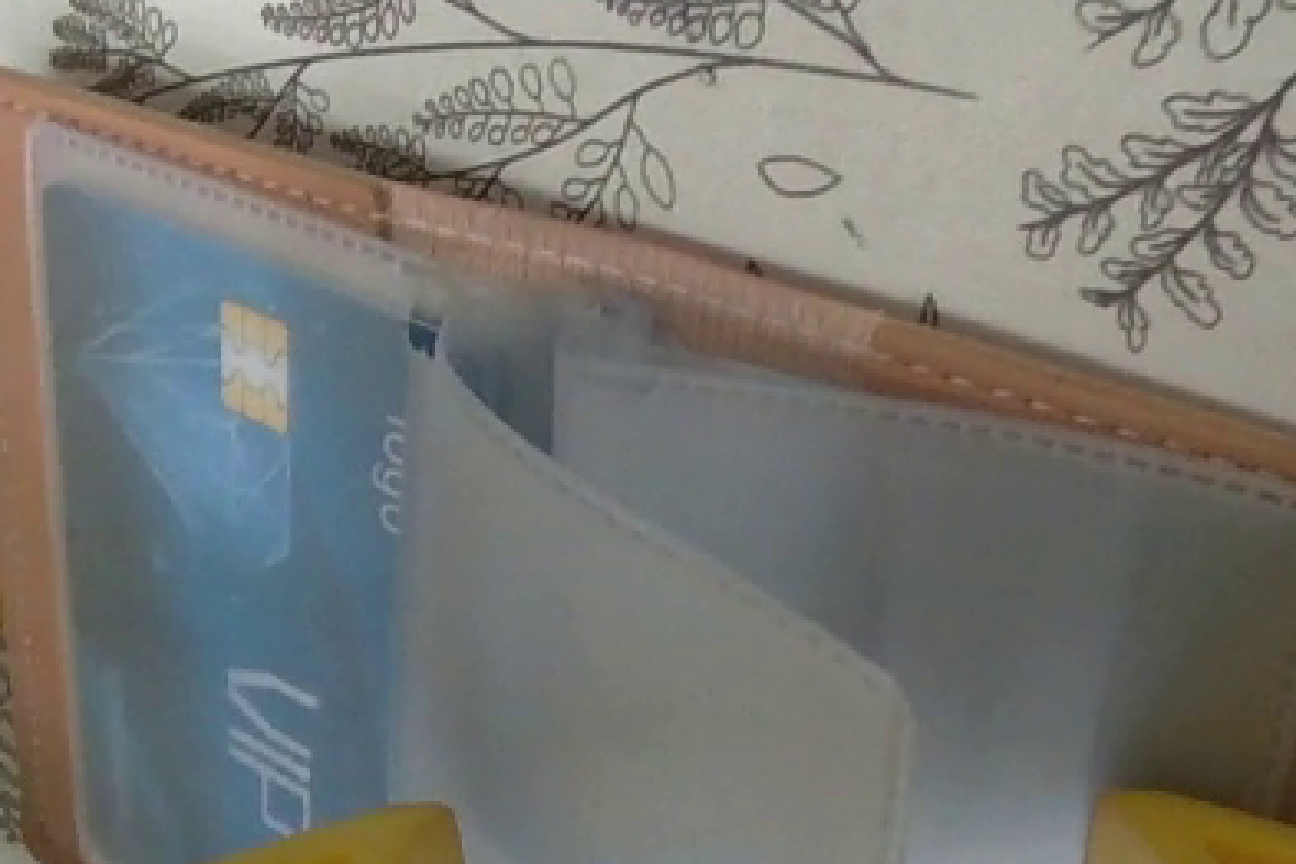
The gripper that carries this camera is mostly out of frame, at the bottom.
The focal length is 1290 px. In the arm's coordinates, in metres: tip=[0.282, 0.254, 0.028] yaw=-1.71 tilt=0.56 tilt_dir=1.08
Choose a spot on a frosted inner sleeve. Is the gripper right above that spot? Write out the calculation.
Frosted inner sleeve: at (654, 737)
Where the gripper would land: (817, 819)
Offset right in the image ≈ -0.012 m
Offset up in the image ≈ 0.005 m
Image right, in the arm's axes = (cos(yaw), sin(yaw)) = (cos(-1.71), sin(-1.71)) = (-0.139, -0.990)
Image up, in the arm's axes = (-sin(yaw), cos(yaw)) = (0.990, -0.139)
Move = offset right × image right + offset up × image up = -0.012 × (-0.139, -0.990) + 0.005 × (0.990, -0.139) = (0.007, 0.011) m
Target = tip + move = (0.282, 0.254) + (0.007, 0.011) = (0.289, 0.265) m
Distance to move = √(0.007² + 0.011²) = 0.013 m
Lined up (within 0.02 m)? 0.013 < 0.02, so yes
